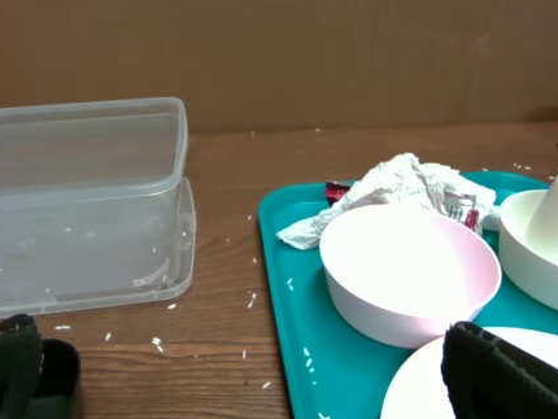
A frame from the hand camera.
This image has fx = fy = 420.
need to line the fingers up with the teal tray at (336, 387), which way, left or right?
right
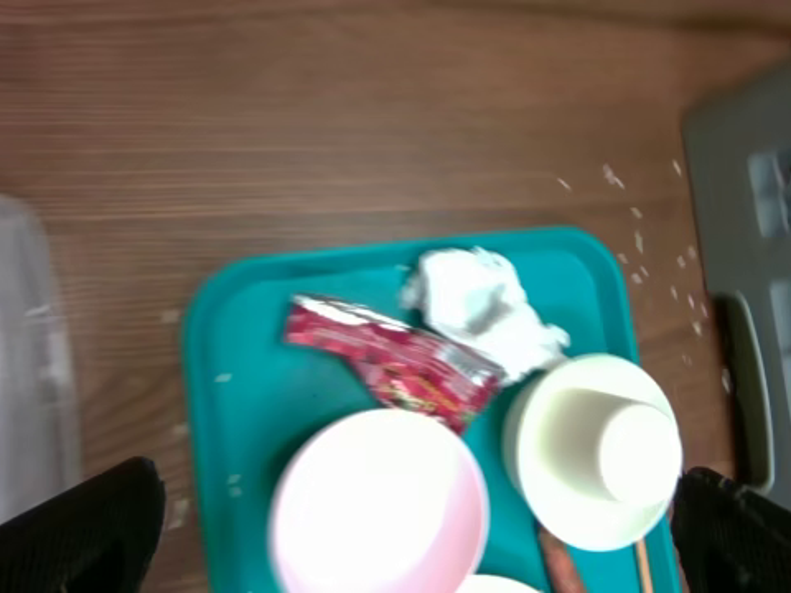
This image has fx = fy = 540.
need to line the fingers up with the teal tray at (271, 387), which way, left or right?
left
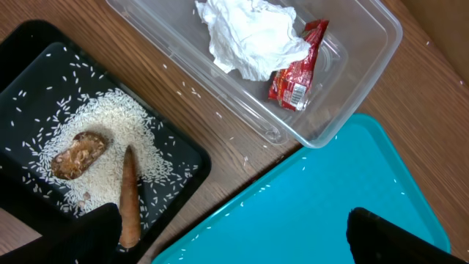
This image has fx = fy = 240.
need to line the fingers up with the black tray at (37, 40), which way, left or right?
left
